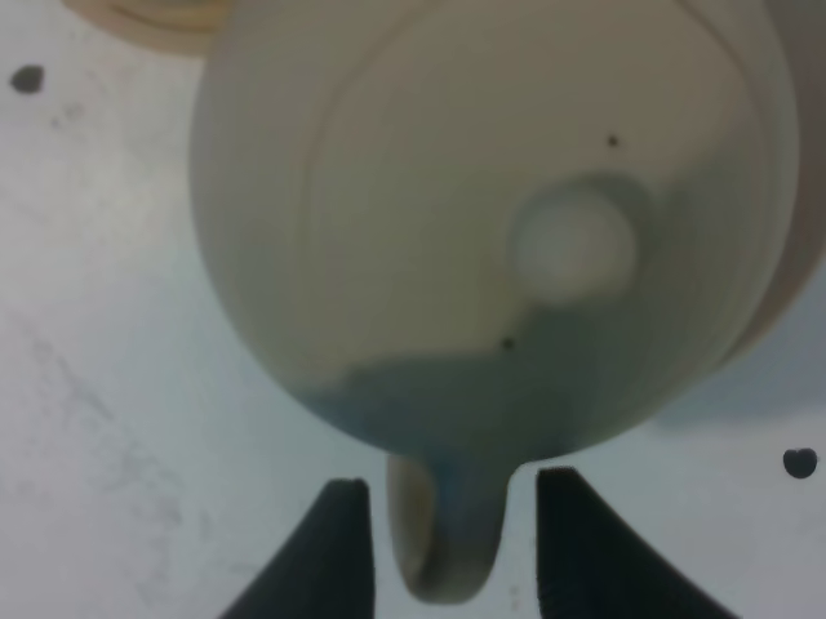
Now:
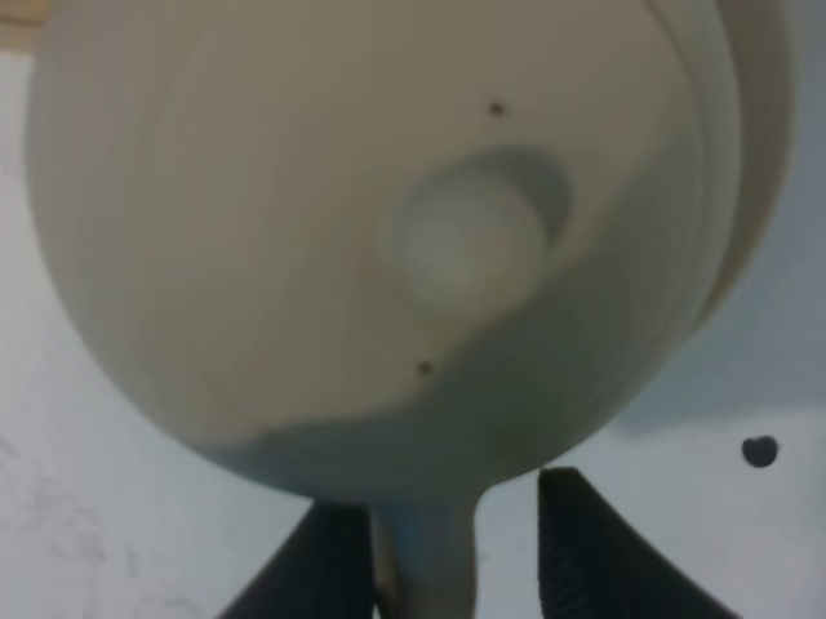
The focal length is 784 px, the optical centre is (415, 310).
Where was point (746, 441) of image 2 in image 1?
[788, 452]
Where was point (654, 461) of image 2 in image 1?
[699, 465]
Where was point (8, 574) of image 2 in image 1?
[88, 531]
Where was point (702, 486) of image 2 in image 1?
[742, 493]
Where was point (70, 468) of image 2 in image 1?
[158, 433]
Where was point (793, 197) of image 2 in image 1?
out of view
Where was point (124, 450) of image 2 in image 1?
[209, 420]
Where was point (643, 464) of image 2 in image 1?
[687, 468]
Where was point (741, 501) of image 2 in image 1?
[778, 509]
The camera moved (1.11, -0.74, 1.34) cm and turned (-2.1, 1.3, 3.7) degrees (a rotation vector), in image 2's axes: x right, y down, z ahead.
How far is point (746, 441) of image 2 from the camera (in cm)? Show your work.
Match in image 1: (788, 452)
Lens distortion: small
Without the rotation = (788, 452) rotated by (2.1, -1.3, -3.7) degrees = (772, 398)
Parallax in y = 398 - 441 = -43 px
Pixels from centre = 398 - 310 = 88 px
Depth = (focal length × move down - pixels from centre × move ahead) / parallax = (784 × (-0.74) - 88 × 1.34) / (-43) = (-580.16 - 117.92) / (-43) = -698.08 / (-43) = 16.2 cm
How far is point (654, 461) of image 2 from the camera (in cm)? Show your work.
Match in image 1: (699, 465)
Lens distortion: small
Without the rotation = (699, 465) rotated by (2.1, -1.3, -3.7) degrees = (686, 416)
Parallax in y = 416 - 461 = -45 px
Pixels from centre = 416 - 310 = 106 px
Depth = (focal length × move down - pixels from centre × move ahead) / parallax = (784 × (-0.74) - 106 × 1.34) / (-45) = (-580.16 - 142.04) / (-45) = -722.2 / (-45) = 16.0 cm
